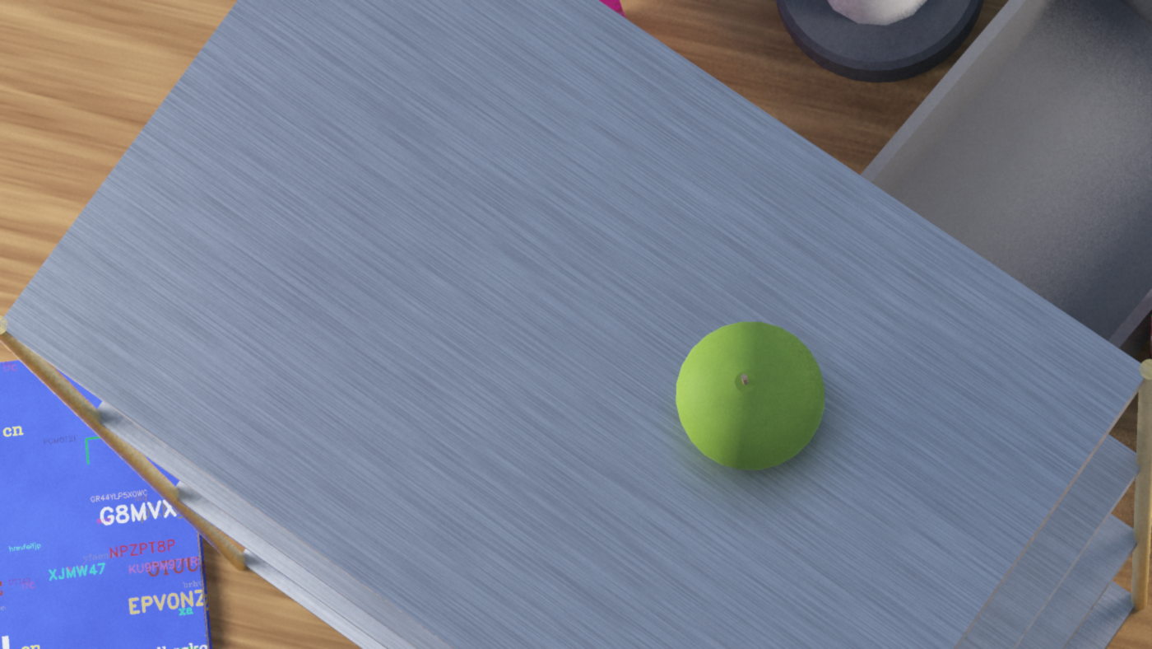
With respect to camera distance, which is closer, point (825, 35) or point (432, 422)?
point (432, 422)

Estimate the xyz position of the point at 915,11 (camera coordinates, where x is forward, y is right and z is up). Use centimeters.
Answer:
(282.7, 19.4, 17.8)

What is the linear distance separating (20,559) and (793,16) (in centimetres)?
54.0

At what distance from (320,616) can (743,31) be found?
16.44 inches

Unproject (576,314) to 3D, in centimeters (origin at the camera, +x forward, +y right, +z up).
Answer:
(218.3, 0.0, 0.5)

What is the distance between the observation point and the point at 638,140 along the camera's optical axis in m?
2.197

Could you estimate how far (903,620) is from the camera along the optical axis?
2.140 m

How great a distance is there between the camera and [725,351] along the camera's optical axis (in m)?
2.116

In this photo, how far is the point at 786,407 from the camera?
2110 millimetres

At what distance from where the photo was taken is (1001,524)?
2.144m

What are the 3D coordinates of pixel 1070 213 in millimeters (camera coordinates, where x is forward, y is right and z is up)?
(2827, 282, 63)

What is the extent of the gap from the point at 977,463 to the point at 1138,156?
712mm

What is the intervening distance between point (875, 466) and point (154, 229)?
0.339 meters

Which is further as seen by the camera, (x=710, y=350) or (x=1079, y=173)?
(x=1079, y=173)

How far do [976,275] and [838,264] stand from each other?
0.061 m

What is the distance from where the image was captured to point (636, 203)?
219.1 cm

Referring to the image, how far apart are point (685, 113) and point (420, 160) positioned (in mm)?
120

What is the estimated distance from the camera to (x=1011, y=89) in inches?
112.03

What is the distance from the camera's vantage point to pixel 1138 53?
2.842 metres

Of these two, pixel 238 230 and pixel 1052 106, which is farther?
pixel 1052 106

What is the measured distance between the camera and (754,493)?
215.8cm
